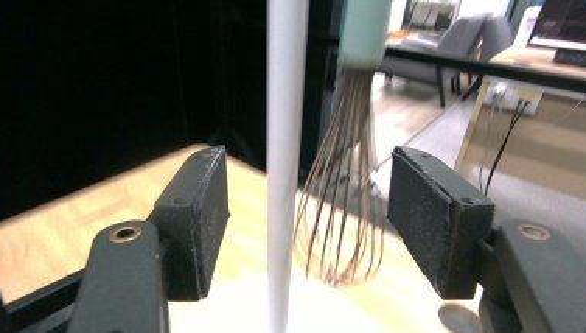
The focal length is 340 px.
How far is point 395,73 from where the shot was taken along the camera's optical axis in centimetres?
322.3

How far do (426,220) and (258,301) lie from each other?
32.5 cm

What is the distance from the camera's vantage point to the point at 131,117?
4.068 feet

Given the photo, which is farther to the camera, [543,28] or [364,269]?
[543,28]

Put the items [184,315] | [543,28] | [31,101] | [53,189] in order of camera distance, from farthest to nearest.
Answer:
[543,28], [53,189], [31,101], [184,315]

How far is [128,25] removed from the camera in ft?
3.650

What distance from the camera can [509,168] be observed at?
4.439 ft

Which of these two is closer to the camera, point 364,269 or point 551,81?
point 364,269

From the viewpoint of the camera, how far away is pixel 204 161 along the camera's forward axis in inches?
3.67

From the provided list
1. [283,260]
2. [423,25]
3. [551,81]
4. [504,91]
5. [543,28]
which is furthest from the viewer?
[423,25]

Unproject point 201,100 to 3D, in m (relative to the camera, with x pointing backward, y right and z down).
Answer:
(-1.448, -0.396, -0.285)

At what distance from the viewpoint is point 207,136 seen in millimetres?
1544

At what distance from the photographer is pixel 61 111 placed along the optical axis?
1050 millimetres

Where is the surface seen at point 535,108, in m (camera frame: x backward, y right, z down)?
(-1.209, 0.870, -0.210)

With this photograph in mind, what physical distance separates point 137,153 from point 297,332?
1171 millimetres

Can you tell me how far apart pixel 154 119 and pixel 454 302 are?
122.3 cm

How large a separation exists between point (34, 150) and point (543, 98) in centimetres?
170.6

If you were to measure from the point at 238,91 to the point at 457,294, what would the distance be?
4.968 ft

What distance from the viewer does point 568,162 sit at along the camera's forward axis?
1229 mm

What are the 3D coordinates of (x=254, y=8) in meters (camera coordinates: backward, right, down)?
(-1.294, -0.151, -0.612)

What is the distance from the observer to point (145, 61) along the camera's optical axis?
3.950ft

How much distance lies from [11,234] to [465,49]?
11.126ft

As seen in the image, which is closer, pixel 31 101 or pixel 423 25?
pixel 31 101
